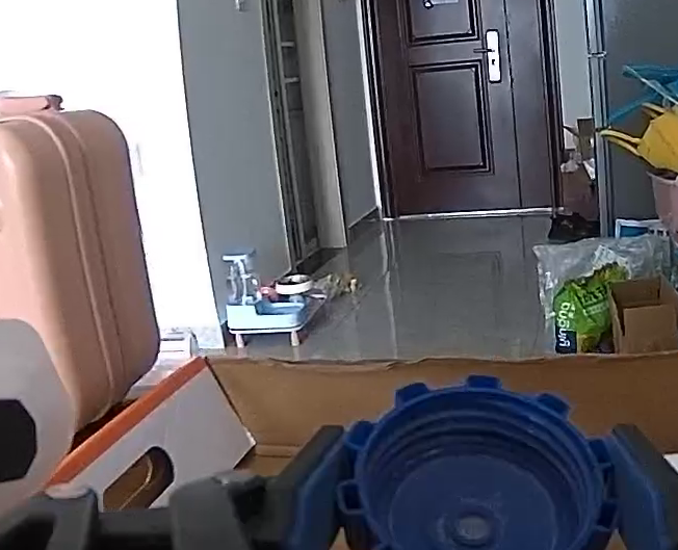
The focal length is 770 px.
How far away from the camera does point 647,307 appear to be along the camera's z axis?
2.067m

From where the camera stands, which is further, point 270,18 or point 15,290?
point 270,18

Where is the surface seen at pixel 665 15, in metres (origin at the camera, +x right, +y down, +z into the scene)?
(1.192, -0.984, 2.601)

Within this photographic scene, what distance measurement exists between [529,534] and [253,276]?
3.018m

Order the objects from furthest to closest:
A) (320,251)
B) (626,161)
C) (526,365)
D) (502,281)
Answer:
1. (320,251)
2. (502,281)
3. (626,161)
4. (526,365)

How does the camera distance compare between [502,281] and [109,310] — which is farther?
[502,281]

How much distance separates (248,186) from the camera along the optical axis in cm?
332.0

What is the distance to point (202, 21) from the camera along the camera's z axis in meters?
2.892

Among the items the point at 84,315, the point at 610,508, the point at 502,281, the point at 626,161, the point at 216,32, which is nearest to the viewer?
the point at 610,508

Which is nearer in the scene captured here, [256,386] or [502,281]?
[256,386]

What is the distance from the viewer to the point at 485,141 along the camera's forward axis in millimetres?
4650

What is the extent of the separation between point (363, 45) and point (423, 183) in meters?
0.957

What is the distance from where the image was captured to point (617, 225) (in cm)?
284.6

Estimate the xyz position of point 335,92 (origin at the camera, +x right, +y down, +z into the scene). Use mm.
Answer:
(-36, -1007, 4221)

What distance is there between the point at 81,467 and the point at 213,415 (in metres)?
0.124

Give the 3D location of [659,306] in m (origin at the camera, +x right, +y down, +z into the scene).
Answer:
(0.893, 0.091, 2.040)

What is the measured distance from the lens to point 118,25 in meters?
2.765

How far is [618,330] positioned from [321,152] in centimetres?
232.6

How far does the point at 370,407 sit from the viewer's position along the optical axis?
46.6 cm

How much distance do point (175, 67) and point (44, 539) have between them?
283.2 cm

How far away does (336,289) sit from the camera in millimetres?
3445

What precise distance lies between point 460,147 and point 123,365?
14.167 ft

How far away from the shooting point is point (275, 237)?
140.68 inches
